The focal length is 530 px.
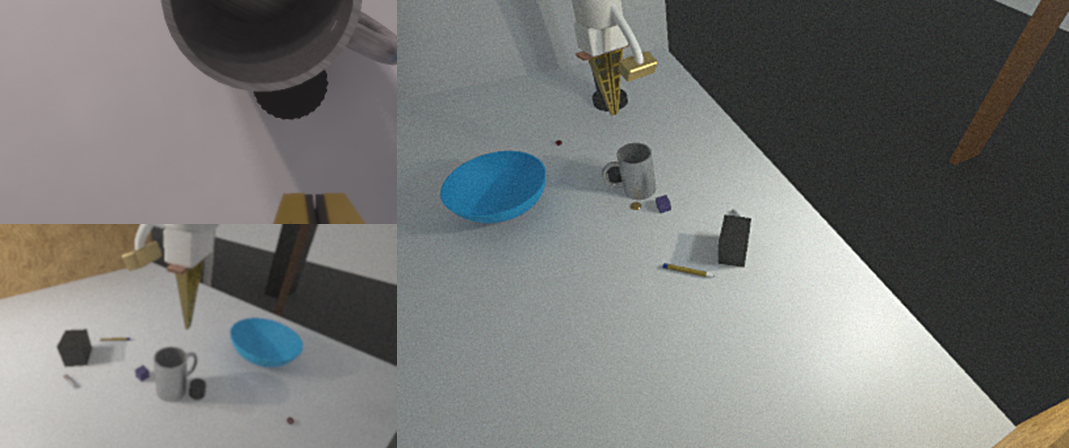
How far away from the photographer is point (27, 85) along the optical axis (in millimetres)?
298

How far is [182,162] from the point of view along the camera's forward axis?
31.0cm

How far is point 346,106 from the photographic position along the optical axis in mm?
290

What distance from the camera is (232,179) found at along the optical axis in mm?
312

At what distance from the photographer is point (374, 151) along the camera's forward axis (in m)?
0.300

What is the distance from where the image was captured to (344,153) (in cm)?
30.1

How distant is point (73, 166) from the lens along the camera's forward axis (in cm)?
31.5

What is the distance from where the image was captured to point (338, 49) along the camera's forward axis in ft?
0.590
